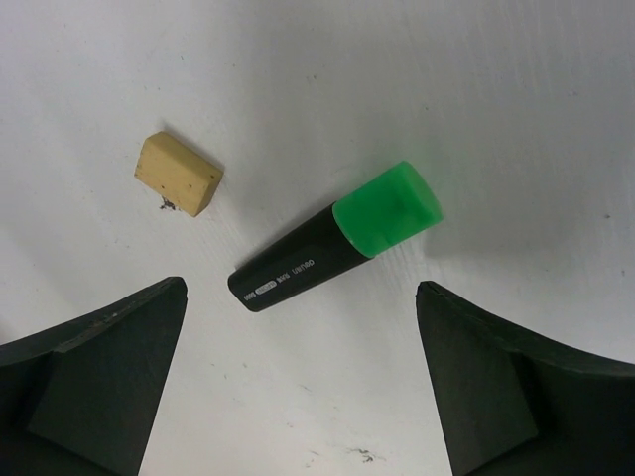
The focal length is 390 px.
What's the lateral misalignment of the green-capped highlighter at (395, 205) relative to the jaws? Answer: right 3.4 cm
Along the approach direction, how far is the green-capped highlighter past the fingertips? Answer: ~1.5 cm
distance from camera to the tan eraser? Answer: ~16.1 cm
Does the tan eraser appear on the left or right relative to the tool tip? Answer: left
